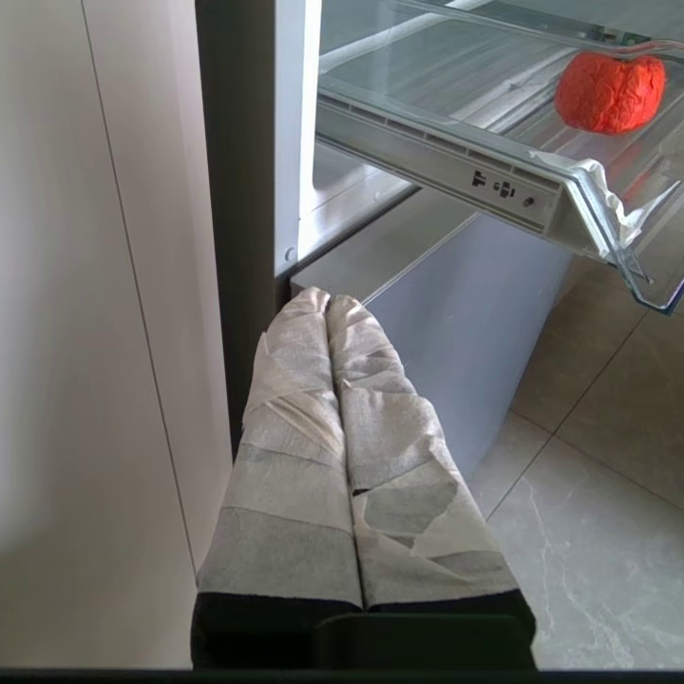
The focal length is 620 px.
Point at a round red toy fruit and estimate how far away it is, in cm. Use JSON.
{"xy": [610, 88], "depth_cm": 45.1}
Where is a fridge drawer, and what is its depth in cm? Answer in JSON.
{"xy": [437, 72], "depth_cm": 55.0}
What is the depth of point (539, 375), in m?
1.411
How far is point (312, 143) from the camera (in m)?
0.406
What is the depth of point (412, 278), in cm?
46.9
